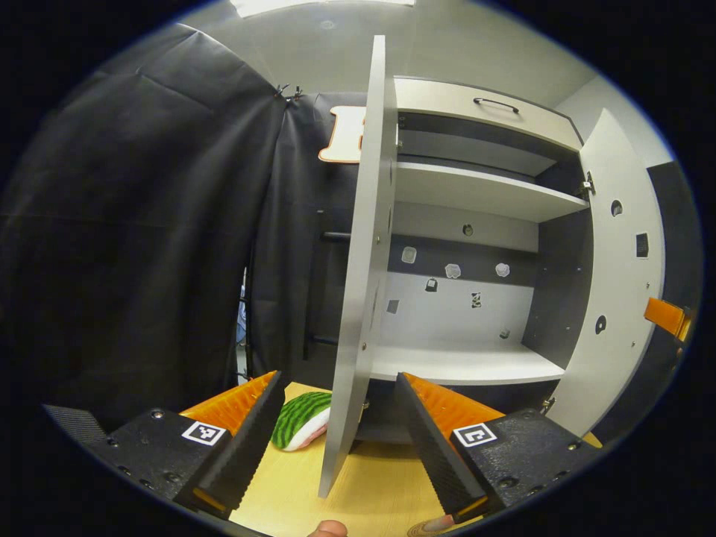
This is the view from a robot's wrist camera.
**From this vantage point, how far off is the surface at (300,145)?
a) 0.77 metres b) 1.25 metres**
a

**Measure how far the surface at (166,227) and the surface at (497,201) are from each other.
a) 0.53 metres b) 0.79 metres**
b

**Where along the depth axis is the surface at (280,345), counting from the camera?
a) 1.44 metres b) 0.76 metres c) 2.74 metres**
b

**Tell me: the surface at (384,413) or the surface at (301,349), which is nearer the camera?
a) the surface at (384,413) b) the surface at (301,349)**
a

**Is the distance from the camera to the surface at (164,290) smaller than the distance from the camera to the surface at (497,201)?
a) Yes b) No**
a

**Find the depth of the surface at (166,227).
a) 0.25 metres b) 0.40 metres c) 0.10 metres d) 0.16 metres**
b

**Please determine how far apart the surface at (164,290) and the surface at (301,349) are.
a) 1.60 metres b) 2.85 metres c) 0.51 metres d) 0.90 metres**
c

